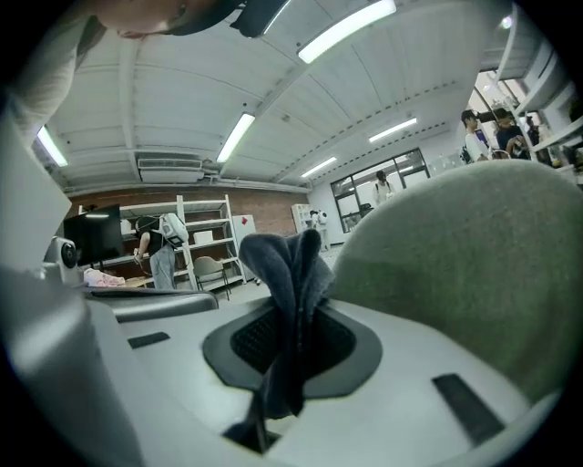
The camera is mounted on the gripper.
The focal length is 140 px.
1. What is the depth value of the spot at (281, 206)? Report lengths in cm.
488.0 cm.
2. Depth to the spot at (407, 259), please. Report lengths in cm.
11.1 cm.
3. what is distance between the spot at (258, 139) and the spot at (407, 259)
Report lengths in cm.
319.7 cm.
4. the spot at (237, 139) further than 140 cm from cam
Yes.
